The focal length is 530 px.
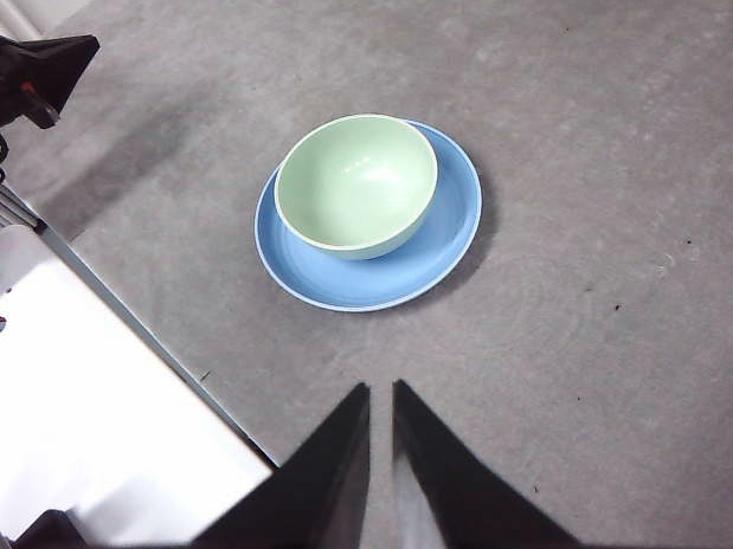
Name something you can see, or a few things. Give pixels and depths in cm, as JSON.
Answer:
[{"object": "green bowl", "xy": [357, 185], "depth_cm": 48.4}]

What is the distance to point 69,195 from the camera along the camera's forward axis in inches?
22.25

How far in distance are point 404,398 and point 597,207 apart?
1.278 feet

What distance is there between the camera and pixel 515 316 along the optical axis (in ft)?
1.360

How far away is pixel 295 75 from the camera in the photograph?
0.589 m

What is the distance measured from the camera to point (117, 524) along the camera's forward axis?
40.0 centimetres

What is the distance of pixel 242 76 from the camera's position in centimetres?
60.4

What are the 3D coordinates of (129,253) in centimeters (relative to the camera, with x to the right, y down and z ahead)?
(-22.5, -2.0, 51.5)

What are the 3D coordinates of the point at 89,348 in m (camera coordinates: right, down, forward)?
(-0.242, 0.065, 0.475)

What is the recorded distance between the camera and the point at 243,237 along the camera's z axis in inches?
19.73

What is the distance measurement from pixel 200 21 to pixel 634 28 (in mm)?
494

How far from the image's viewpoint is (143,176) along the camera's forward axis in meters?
0.559

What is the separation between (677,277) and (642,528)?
0.184 meters

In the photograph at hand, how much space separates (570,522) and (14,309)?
50.6 cm

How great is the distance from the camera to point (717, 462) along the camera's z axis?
13.57 inches

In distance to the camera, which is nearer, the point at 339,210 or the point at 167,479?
the point at 167,479

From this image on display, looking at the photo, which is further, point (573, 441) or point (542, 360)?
point (542, 360)

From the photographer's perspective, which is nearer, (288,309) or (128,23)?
(288,309)
